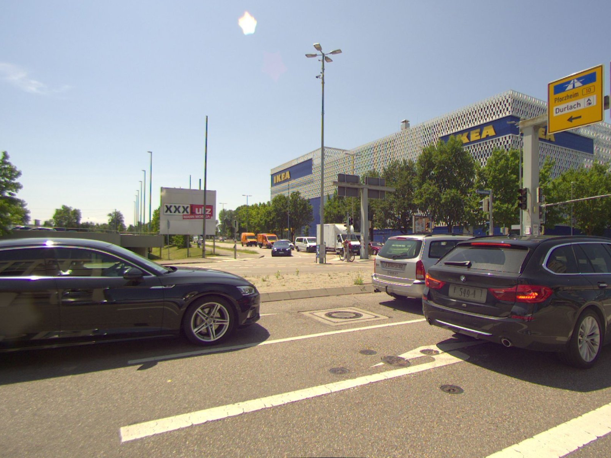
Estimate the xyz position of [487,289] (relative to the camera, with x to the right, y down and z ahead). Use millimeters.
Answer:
(2041, 651, 4075)

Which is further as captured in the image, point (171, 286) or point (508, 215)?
point (508, 215)

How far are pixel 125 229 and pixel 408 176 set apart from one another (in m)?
54.3

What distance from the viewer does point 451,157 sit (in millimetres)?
63763

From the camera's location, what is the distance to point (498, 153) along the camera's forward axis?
55.4m

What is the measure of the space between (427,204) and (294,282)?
5804 centimetres

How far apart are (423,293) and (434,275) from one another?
33 cm

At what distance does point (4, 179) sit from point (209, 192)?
15356 mm

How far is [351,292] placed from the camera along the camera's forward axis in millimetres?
8992

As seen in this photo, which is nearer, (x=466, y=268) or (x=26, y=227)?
(x=466, y=268)

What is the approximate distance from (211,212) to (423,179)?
43677 mm

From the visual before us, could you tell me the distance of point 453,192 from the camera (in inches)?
2342

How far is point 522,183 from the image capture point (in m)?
14.1

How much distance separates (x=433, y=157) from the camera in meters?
64.3

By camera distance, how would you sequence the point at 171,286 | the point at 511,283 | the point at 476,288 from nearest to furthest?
the point at 511,283 < the point at 476,288 < the point at 171,286

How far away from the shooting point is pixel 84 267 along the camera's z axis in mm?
5574

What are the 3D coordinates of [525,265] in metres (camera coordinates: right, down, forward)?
(2.34, 0.37, 3.85)

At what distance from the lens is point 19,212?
1081 inches

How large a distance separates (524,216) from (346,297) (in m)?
9.52

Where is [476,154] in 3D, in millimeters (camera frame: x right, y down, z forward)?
(35138, -14604, 74922)

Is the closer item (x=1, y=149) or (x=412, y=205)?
(x=1, y=149)

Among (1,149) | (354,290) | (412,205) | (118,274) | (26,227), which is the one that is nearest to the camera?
(118,274)

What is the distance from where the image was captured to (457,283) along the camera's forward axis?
443 centimetres
